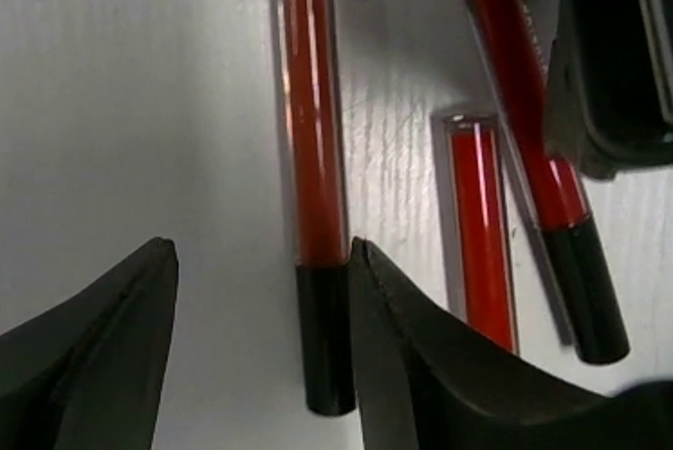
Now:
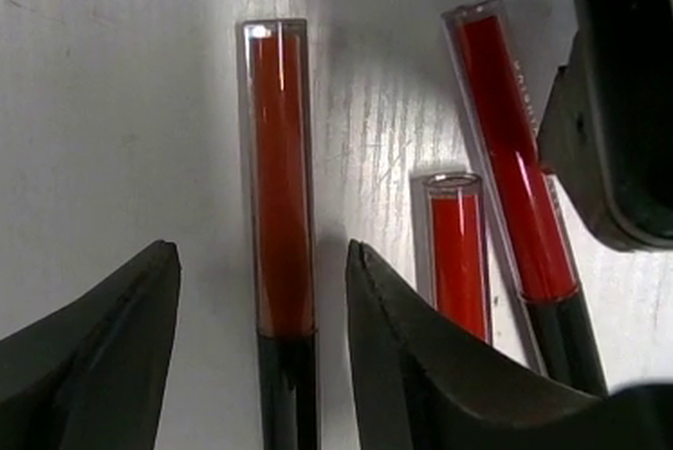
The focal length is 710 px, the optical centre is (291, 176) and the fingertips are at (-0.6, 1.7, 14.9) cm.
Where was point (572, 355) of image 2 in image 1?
[588, 281]
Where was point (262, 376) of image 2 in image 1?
[301, 304]
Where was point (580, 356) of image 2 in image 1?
[594, 283]
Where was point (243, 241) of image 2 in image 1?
[278, 180]
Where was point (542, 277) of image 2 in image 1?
[556, 208]
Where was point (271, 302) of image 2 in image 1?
[306, 235]
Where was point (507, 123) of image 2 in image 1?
[518, 62]
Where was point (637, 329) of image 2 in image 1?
[646, 258]
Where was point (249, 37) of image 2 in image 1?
out of view
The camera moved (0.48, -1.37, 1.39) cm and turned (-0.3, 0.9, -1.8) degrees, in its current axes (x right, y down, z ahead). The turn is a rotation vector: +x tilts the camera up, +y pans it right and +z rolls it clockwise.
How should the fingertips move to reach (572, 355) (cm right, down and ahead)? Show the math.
Same point in image 1: (588, 281)
Lens distortion: small
With the camera's turn undone = (588, 281) rotated by (0.3, -0.9, 1.8) degrees = (571, 286)
Shift in y = 286 - 355 = -69 px
Pixels from centre = 286 - 176 = 110 px
Depth = (focal length · move down - pixels from centre · move ahead) / shift = (710 · (-1.37) - 110 · 1.39) / (-69) = (-972.7 - 152.9) / (-69) = -1125.6 / (-69) = 16.3 cm
Right of the camera = (x - centre x) · depth / focal length = (572 - 291) · 16.3 / 710 = 6.5 cm
Down from the camera = (y - centre y) · depth / focal length = (355 - 176) · 16.3 / 710 = 4.1 cm
From the fingertips = (right, down, depth) - fingertips = (6.5, 4.1, 16.3) - (-0.6, 1.7, 14.9) = (7.1, 2.4, 1.4) cm
Between the fingers? no
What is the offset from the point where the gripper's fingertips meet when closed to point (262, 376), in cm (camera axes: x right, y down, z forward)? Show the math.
Same point in image 1: (301, 304)
Lens distortion: small
With the camera's turn undone = (301, 304) rotated by (0.3, -0.9, 1.8) degrees = (286, 300)
Shift in y = 300 - 376 = -76 px
Pixels from centre = 300 - 176 = 124 px
Depth = (focal length · move down - pixels from centre · move ahead) / shift = (710 · (-1.37) - 124 · 1.39) / (-76) = (-972.7 - 172.36) / (-76) = -1145.06 / (-76) = 15.1 cm
Right of the camera = (x - centre x) · depth / focal length = (262 - 291) · 15.1 / 710 = -0.6 cm
Down from the camera = (y - centre y) · depth / focal length = (376 - 176) · 15.1 / 710 = 4.3 cm
From the fingertips = (right, down, depth) - fingertips = (-0.6, 4.3, 15.1) - (-0.6, 1.7, 14.9) = (0.0, 2.6, 0.2) cm
Between the fingers? maybe
